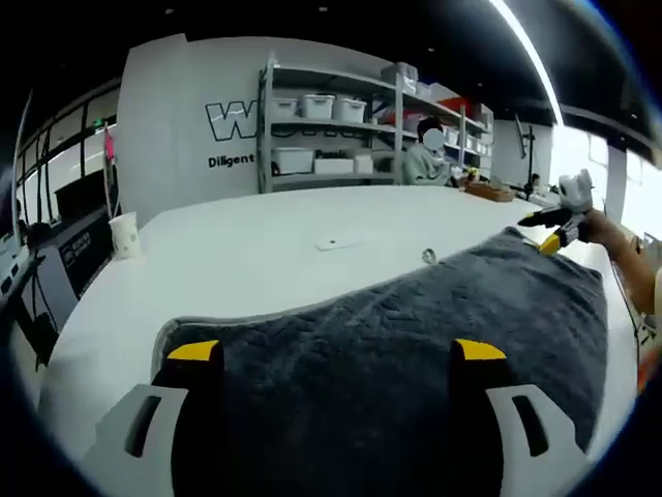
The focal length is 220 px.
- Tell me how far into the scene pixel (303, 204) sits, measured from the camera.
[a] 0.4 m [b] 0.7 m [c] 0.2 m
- b
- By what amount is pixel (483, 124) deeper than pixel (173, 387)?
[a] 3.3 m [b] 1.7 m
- a
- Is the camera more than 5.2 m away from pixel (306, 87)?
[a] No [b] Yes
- a
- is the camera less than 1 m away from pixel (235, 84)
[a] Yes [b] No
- b
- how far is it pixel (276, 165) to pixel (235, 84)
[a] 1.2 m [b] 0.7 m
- a
